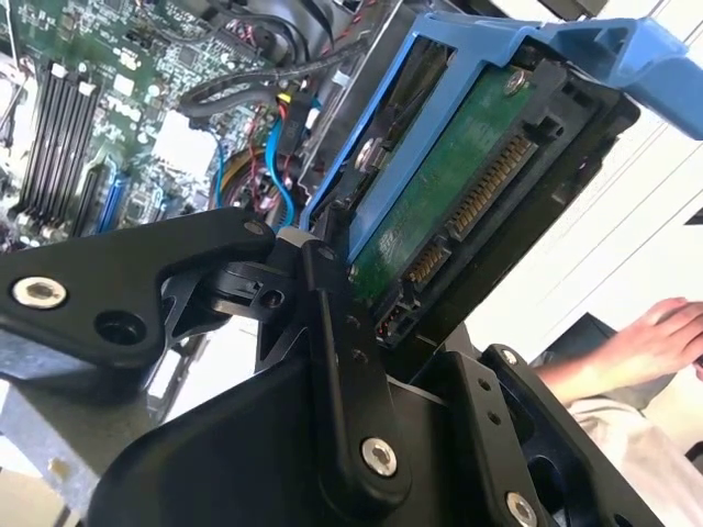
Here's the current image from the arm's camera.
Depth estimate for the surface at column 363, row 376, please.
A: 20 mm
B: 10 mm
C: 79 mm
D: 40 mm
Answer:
C
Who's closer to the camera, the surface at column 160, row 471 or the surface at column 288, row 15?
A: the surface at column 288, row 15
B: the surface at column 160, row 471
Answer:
B
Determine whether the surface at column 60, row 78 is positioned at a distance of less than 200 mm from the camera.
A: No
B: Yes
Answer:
A
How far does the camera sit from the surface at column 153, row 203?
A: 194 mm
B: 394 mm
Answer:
B
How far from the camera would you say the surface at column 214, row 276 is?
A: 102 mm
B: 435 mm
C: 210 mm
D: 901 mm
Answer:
A
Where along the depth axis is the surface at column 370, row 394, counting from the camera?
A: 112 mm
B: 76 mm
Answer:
B
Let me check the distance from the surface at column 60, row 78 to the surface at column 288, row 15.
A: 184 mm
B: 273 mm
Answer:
A
